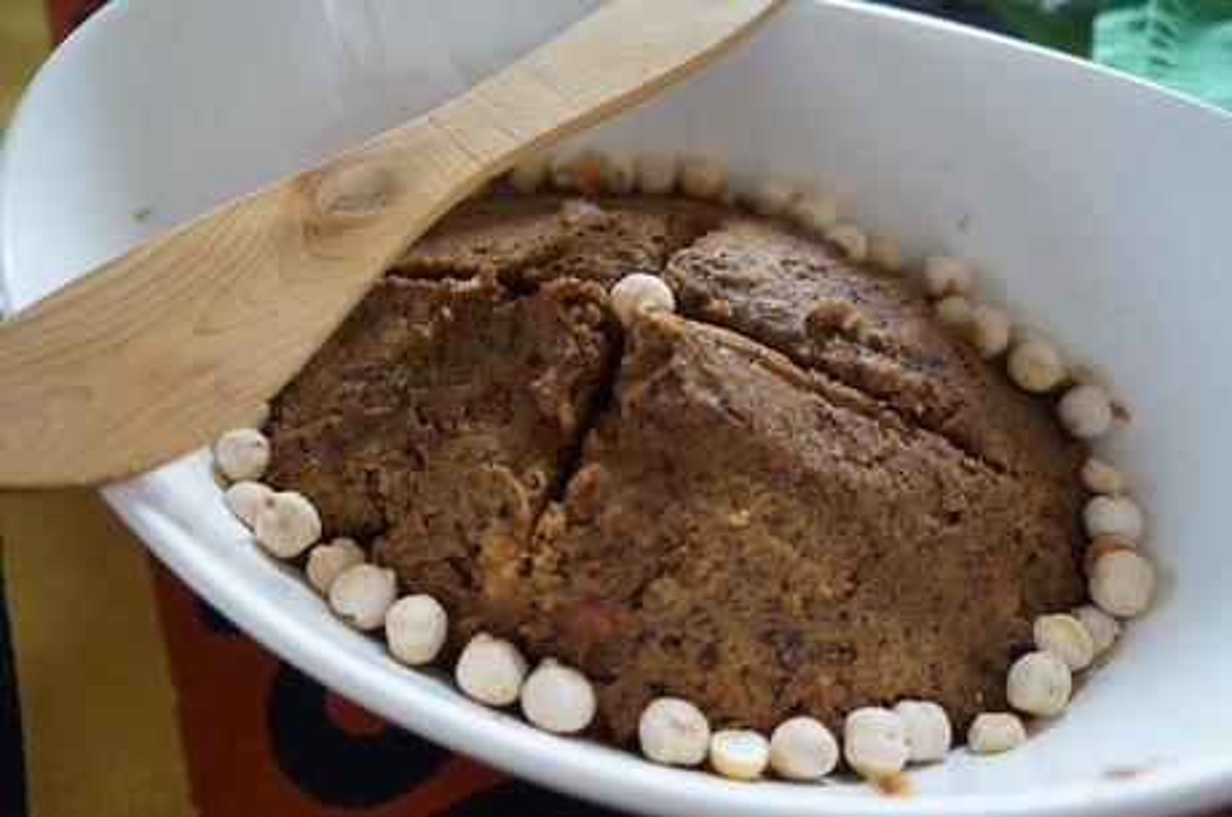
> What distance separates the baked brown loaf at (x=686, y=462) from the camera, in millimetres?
The camera is 368 millimetres from the baked brown loaf at (x=686, y=462).
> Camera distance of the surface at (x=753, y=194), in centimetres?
It's 45.0 centimetres away.
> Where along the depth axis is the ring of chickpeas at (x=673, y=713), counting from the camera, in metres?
0.362 metres or so.
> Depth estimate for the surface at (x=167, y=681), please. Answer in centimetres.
Looks like 39.6 centimetres.
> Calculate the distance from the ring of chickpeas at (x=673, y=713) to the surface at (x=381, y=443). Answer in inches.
About 2.9 inches, straight-line.
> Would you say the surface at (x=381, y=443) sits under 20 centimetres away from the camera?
No.
